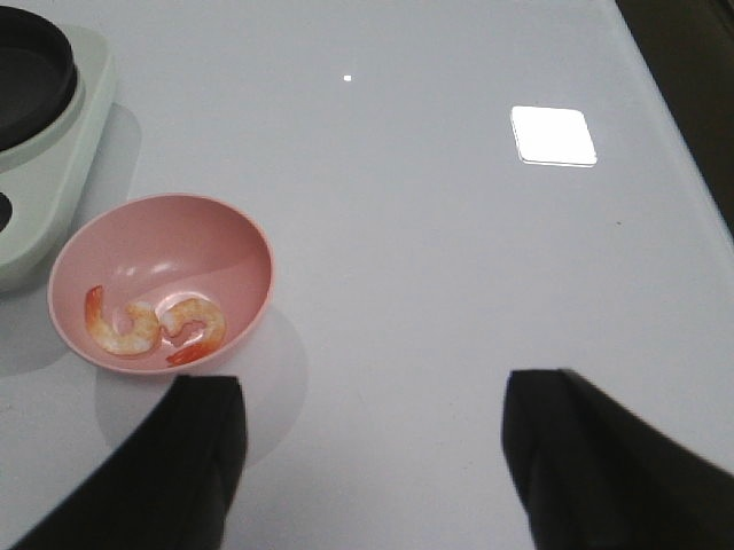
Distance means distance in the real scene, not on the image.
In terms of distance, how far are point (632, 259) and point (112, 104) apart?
1.547ft

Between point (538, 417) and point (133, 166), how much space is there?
1.484 feet

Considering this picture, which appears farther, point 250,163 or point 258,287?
point 250,163

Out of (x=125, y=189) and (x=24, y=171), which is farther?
(x=125, y=189)

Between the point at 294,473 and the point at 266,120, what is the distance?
31.6 centimetres

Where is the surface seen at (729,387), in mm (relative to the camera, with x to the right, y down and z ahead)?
(266, 92, 413)

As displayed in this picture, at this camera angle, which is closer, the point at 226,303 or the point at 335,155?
the point at 226,303

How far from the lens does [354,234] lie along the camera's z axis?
17.99 inches

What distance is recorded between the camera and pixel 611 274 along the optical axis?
1.512 ft

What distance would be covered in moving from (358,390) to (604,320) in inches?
7.87

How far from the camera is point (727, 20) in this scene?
3.187 ft

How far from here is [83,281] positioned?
0.36 metres

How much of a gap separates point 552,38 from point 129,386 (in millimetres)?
565

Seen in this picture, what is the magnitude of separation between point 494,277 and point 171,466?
1.276ft

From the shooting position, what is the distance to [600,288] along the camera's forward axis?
1.481 feet

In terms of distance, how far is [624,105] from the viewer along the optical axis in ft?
1.92

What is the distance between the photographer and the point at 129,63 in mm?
546

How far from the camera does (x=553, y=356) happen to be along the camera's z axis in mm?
413

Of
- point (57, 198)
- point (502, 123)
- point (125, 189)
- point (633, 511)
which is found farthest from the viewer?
point (502, 123)

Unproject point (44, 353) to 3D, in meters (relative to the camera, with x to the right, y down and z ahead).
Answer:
(-0.212, 0.061, 0.378)

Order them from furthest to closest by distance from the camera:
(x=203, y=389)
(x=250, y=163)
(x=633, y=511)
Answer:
1. (x=250, y=163)
2. (x=203, y=389)
3. (x=633, y=511)

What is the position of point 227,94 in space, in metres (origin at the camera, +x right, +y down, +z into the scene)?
(-0.129, -0.159, 0.538)

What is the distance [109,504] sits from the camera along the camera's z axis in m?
0.07
